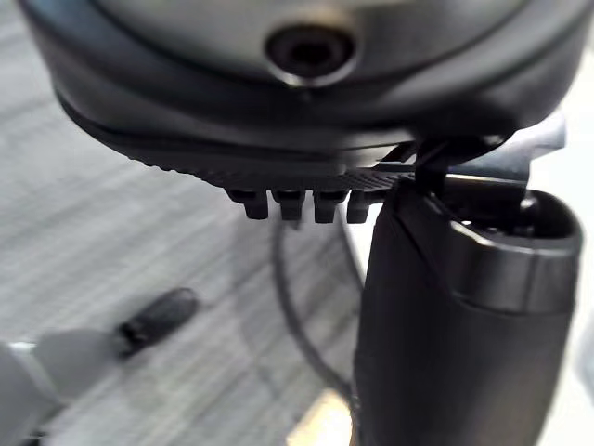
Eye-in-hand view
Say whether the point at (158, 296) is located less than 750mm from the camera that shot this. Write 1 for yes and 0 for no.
1
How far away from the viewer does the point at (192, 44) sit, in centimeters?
4.2
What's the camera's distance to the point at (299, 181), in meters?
0.079
